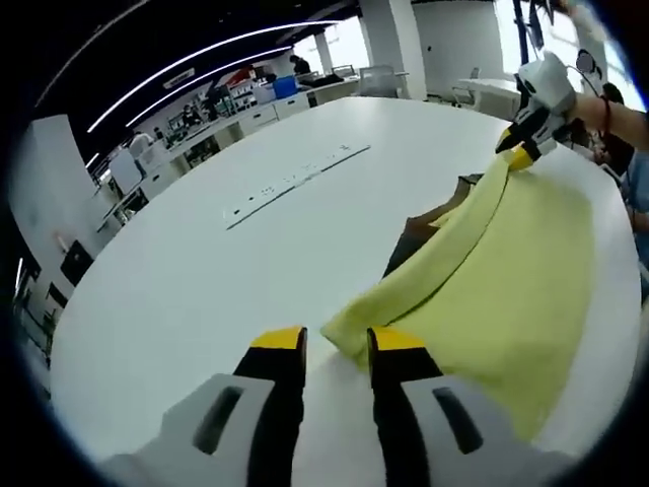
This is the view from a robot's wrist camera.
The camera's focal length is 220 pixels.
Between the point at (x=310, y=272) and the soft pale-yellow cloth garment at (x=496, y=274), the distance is 0.17 metres.
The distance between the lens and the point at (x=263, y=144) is 0.57 metres.
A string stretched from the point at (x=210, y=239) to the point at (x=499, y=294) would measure 0.35 metres.
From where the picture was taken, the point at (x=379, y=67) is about 2.01 metres away.
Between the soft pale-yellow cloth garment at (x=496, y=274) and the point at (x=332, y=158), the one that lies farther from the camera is the point at (x=332, y=158).
